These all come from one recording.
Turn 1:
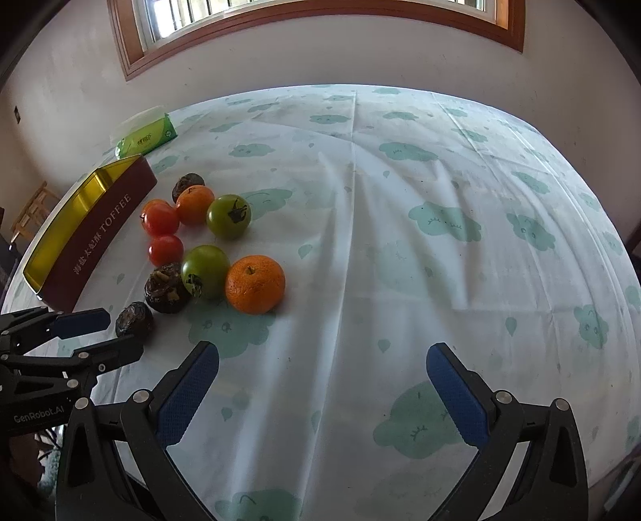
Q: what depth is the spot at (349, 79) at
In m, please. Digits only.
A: 0.621
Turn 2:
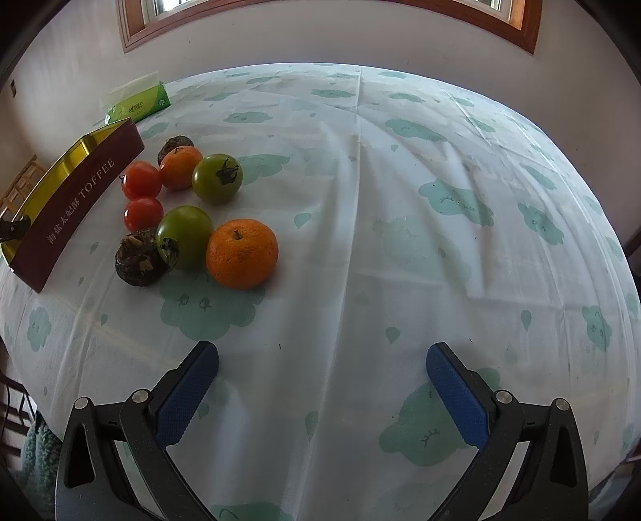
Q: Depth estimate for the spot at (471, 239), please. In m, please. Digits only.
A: 0.147
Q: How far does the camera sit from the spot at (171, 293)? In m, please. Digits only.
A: 0.129
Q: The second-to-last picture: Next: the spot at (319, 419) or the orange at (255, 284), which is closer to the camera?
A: spot at (319, 419)
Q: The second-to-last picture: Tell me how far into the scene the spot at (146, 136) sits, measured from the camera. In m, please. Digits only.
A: 0.343
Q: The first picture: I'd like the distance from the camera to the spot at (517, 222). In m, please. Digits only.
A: 0.188
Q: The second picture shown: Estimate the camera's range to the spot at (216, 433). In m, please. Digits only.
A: 0.090
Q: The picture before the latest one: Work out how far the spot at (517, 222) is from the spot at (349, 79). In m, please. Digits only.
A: 0.723
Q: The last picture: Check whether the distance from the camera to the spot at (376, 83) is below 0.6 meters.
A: Yes.
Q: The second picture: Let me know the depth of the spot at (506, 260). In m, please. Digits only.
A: 0.142
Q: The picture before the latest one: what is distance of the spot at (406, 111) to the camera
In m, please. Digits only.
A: 0.355
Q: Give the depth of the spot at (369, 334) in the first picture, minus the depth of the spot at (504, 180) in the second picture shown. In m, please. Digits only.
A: -0.052
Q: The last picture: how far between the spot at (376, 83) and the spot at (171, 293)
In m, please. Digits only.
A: 0.455
